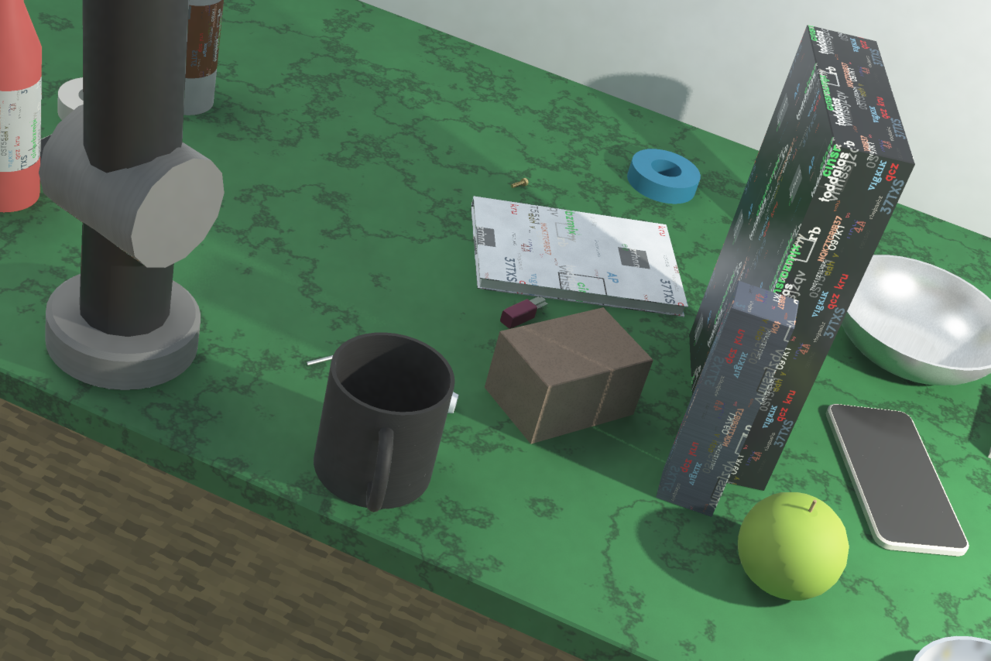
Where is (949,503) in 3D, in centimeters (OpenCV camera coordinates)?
(36.1, 13.8, 111.1)

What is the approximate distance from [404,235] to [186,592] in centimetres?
77.8

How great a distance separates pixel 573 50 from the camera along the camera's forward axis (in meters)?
1.543

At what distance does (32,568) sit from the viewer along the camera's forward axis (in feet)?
5.905

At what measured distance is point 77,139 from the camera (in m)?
0.945

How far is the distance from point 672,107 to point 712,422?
61.9cm

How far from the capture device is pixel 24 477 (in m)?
1.917

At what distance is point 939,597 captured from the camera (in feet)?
3.399

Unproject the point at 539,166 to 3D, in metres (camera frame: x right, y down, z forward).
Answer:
(0.044, -0.165, 1.402)

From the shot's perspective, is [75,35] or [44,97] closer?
[44,97]

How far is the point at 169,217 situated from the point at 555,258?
41.2cm

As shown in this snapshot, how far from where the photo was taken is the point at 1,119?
110.5cm

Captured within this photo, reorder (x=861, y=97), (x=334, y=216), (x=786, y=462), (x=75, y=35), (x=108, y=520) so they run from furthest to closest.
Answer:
(x=108, y=520), (x=75, y=35), (x=334, y=216), (x=786, y=462), (x=861, y=97)

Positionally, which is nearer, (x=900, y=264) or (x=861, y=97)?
(x=861, y=97)

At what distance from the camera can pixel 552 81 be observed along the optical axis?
1.550 meters

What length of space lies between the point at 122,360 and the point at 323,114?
464 mm

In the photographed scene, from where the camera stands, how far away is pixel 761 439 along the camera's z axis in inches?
41.57

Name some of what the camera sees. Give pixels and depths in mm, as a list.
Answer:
- book (575, 257): 1265 mm
- box (727, 397): 986 mm
